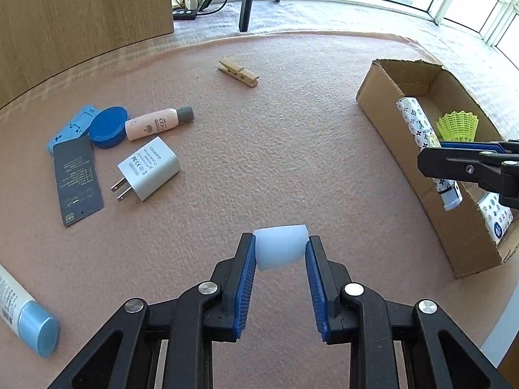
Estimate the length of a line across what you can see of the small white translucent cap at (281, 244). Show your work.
Physical span ≈ 2.1 cm
Opposite edges: (280, 226), (284, 266)
Apparent span = sqrt((284 - 280)^2 + (266 - 226)^2) = 40 px
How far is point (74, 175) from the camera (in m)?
0.18
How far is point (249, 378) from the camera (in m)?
0.14
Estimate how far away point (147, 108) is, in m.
0.24
